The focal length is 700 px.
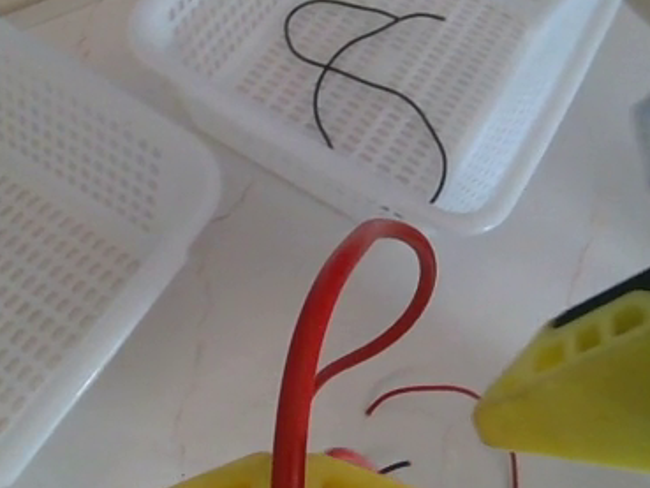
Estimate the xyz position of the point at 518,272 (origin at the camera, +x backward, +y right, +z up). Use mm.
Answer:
(-510, 139, -20)

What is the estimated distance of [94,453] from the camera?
40.4 centimetres

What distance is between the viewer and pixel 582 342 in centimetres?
19.2

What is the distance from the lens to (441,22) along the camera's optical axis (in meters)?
0.602

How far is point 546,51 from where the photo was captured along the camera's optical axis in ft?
1.823

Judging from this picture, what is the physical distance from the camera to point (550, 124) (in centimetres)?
43.8

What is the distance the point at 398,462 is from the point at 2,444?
0.235 meters

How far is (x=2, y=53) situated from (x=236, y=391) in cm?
25.5

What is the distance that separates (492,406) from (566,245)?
35.7 centimetres

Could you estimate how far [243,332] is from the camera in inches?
17.88

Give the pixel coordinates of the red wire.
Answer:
(321, 342)

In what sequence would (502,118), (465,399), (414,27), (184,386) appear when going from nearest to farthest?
(184,386), (465,399), (502,118), (414,27)

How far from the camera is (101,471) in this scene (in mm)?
401

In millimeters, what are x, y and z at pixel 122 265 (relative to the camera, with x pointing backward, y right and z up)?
(-453, -135, -14)

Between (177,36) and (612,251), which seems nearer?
(177,36)

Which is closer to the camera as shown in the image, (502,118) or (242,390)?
(242,390)

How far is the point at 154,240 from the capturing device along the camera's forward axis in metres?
0.456

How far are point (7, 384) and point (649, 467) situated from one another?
13.84 inches
